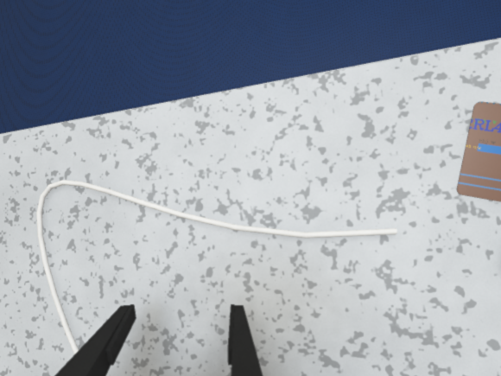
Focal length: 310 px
- the point at 49,159 lateral side relative to the gripper: left
- forward reach from fingertips to the point at 35,269 (metres): 0.067
- gripper aim correction toward the point at 412,220 (metres; use signs: + is right and down): [0.130, -0.040]
- fingertips to the point at 49,159 along approach axis (metres): 0.099
- the point at 35,269 sideways correction (metres; count right as positive): -0.125
- remaining end effector advance to the point at 412,220 (metres): 0.029
